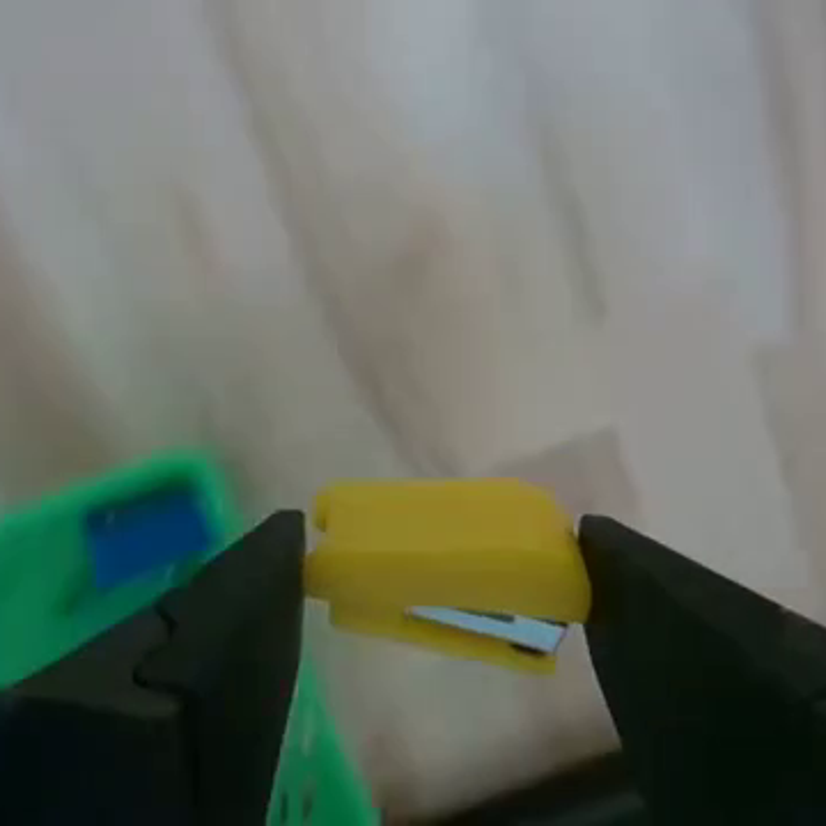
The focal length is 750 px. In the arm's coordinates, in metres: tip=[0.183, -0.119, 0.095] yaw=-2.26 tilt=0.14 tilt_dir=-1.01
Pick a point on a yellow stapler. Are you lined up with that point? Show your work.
Yellow stapler: pixel (446, 570)
Where the gripper would land: (443, 544)
Offset right in the picture ≈ -0.002 m
Offset up in the picture ≈ 0.004 m
Picture right, in the arm's axes = (cos(yaw), sin(yaw)) = (cos(-2.26), sin(-2.26)) = (-0.636, -0.772)
Picture up, in the arm's axes = (-sin(yaw), cos(yaw)) = (0.772, -0.636)
Move = offset right × picture right + offset up × picture up = -0.002 × (-0.636, -0.772) + 0.004 × (0.772, -0.636) = (0.004, -0.001) m
Goal = tip + move = (0.183, -0.119) + (0.004, -0.001) = (0.187, -0.120) m
Distance to move = √(0.004² + (-0.001)²) = 0.004 m
Lined up (within 0.02 m)? 0.004 < 0.02, so yes
